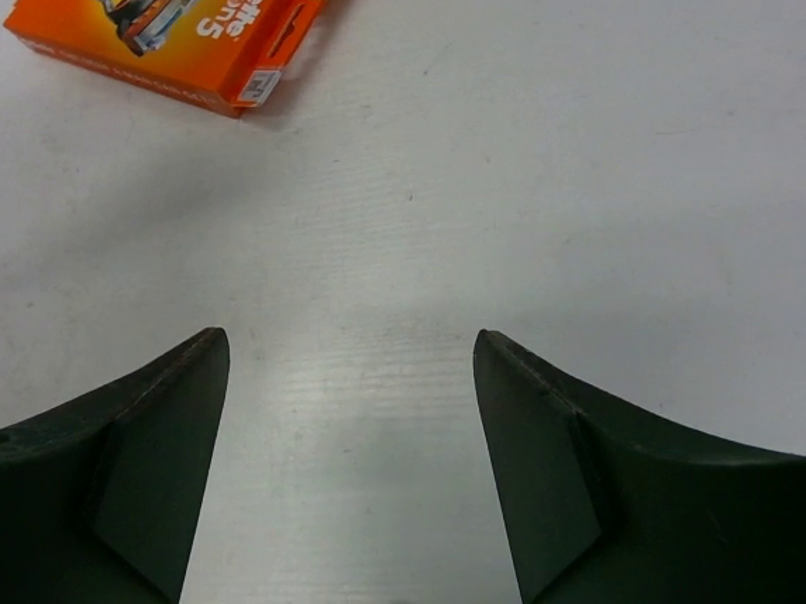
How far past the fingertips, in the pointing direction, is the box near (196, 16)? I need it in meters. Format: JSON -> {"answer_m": 0.212}
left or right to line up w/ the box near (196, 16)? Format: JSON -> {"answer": "left"}
